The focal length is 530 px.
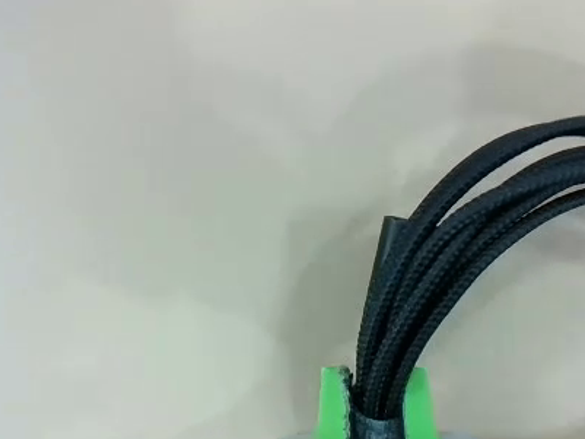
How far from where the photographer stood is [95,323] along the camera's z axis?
7.36 inches

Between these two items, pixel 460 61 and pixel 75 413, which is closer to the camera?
pixel 460 61

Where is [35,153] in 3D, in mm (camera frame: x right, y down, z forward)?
(-94, -25, 176)

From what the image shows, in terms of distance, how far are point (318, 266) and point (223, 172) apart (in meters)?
0.04

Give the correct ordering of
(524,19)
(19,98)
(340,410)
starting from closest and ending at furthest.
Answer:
(340,410) < (524,19) < (19,98)

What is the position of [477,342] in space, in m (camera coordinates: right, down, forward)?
(0.064, 0.042, 0.172)

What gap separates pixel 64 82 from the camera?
6.65 inches

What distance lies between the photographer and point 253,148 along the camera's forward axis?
0.17m

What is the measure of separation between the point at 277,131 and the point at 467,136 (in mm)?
60

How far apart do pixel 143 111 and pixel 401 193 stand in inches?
3.49

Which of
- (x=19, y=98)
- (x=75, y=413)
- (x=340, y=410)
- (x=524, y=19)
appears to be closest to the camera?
(x=340, y=410)

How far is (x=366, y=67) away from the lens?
157 millimetres

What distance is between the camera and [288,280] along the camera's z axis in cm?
17.5

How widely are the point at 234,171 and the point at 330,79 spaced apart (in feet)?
0.14

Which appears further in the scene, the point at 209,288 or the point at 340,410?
the point at 209,288

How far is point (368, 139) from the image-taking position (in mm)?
162

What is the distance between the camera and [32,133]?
0.17 m

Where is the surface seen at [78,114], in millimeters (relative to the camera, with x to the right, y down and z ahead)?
(-75, -37, 171)

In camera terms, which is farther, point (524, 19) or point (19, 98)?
point (19, 98)

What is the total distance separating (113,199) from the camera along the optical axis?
17.6cm

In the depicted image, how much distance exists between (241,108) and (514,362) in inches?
5.08

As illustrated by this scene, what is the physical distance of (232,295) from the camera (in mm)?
178

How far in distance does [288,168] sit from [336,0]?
5.5 cm
